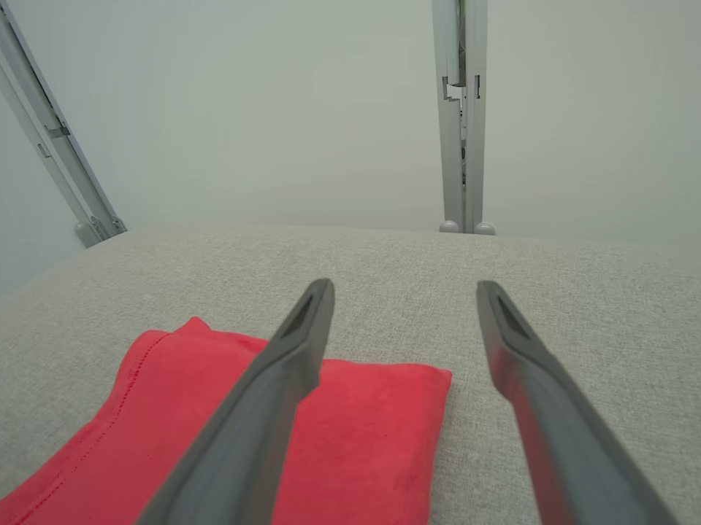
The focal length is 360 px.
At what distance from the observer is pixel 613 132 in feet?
1.67

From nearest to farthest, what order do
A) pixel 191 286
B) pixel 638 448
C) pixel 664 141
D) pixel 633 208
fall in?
pixel 638 448 < pixel 191 286 < pixel 664 141 < pixel 633 208

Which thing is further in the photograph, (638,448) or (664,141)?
(664,141)

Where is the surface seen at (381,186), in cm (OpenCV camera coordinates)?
(6.3, -15.3, 72.6)

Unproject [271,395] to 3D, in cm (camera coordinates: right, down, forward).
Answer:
(-1.5, 2.6, 7.2)

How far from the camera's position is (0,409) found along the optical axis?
0.995ft

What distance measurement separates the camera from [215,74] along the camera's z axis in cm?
74.4

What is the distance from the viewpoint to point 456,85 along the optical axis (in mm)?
577

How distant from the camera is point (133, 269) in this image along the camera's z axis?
469 millimetres

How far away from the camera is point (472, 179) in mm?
648

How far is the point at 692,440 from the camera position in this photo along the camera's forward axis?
6.55 inches

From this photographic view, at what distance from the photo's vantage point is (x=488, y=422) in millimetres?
200

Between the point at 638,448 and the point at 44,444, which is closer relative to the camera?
the point at 638,448

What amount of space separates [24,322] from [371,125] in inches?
22.08

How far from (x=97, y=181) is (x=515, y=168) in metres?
1.11

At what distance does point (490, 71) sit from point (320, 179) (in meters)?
0.38

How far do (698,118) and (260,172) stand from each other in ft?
2.60
